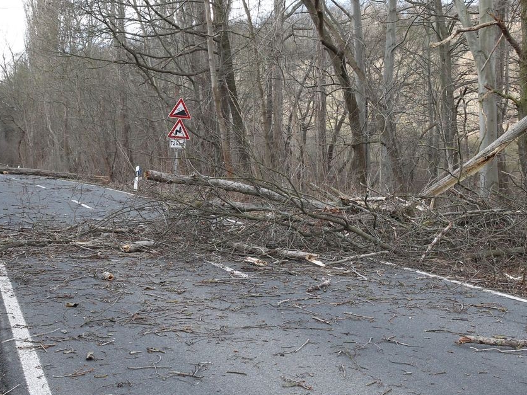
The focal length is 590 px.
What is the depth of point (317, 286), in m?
7.492
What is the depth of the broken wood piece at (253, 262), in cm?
893.8
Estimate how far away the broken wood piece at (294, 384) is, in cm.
438.7
